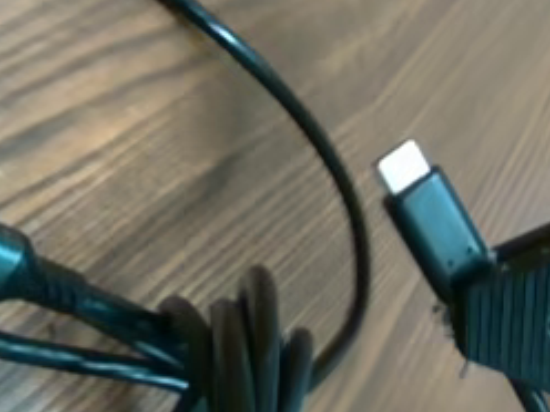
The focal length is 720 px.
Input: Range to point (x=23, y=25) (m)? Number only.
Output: 0.156
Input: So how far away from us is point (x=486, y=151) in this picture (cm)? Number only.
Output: 35.0
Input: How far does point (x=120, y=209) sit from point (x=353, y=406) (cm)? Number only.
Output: 12.6
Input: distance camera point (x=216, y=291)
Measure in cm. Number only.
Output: 20.1
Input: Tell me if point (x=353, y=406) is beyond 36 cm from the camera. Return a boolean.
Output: False
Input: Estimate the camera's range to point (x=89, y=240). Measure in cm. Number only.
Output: 16.7
